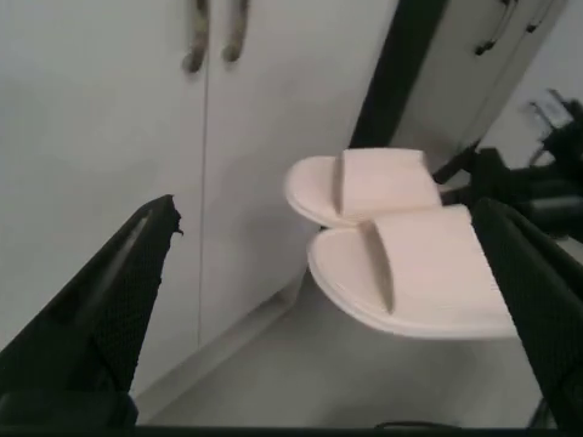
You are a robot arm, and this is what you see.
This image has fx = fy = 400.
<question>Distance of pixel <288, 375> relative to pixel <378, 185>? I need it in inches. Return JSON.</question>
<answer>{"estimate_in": 21.9}</answer>
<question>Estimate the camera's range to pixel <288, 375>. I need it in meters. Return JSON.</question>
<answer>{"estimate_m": 0.790}</answer>
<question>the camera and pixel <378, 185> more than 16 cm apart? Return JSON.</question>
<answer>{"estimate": true}</answer>
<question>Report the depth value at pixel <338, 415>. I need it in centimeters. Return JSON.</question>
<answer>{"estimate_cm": 75.1}</answer>
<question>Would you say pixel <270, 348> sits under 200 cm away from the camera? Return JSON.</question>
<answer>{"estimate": true}</answer>
